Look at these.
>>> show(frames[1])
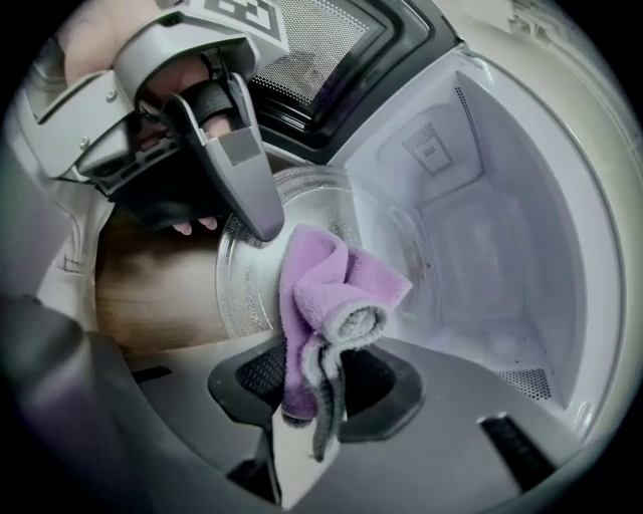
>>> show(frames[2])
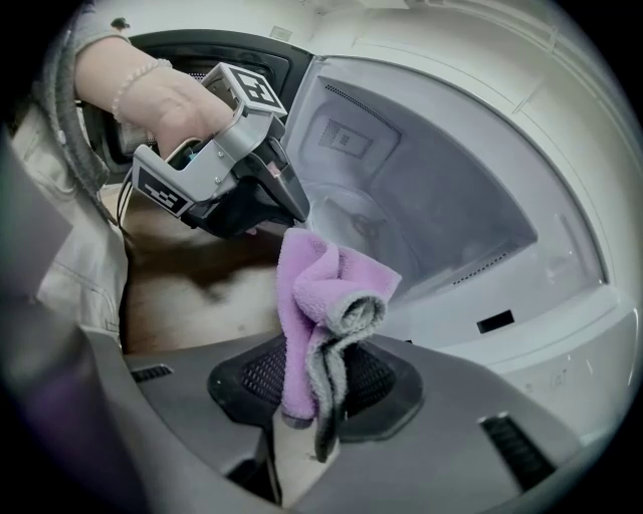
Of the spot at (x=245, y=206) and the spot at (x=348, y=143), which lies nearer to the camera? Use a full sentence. Of the two, the spot at (x=245, y=206) and the spot at (x=348, y=143), the one nearest the camera is the spot at (x=245, y=206).
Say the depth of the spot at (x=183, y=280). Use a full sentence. The photo places the spot at (x=183, y=280) at a depth of 15.2 cm.
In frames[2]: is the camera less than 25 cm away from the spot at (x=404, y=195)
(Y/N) N.
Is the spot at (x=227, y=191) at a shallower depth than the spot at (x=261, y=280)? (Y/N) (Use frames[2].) Y.
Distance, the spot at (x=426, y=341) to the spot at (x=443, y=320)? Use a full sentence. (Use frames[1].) The estimated distance from the spot at (x=443, y=320) to the spot at (x=426, y=341) is 11.5 cm.
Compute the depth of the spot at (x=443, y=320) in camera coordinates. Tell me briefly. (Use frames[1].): The depth of the spot at (x=443, y=320) is 26.0 cm.
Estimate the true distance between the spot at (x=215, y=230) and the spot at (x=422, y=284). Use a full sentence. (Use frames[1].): Going straight from the spot at (x=215, y=230) to the spot at (x=422, y=284) covers 31.2 cm.
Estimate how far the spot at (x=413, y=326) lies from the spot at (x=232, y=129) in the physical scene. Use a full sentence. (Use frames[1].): As the crow flies, the spot at (x=232, y=129) to the spot at (x=413, y=326) is 28.3 cm.
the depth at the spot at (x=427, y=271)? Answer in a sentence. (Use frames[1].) The camera's distance to the spot at (x=427, y=271) comes out to 26.3 cm.
